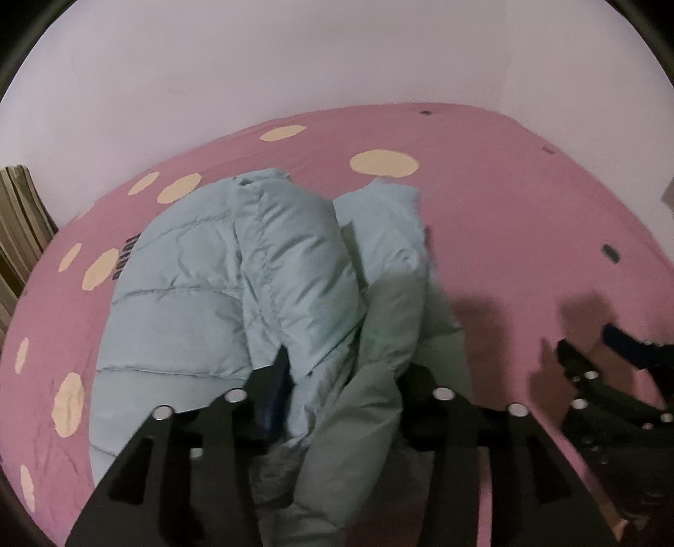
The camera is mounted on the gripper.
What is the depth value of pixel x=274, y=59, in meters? 0.446 m
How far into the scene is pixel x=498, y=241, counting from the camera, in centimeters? 23.9 cm
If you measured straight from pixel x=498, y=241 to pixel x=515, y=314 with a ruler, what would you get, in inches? 3.6 in
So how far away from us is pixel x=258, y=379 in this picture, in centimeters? 8.1 cm
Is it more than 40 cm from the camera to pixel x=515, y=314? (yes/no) No
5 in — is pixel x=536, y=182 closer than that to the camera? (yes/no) No
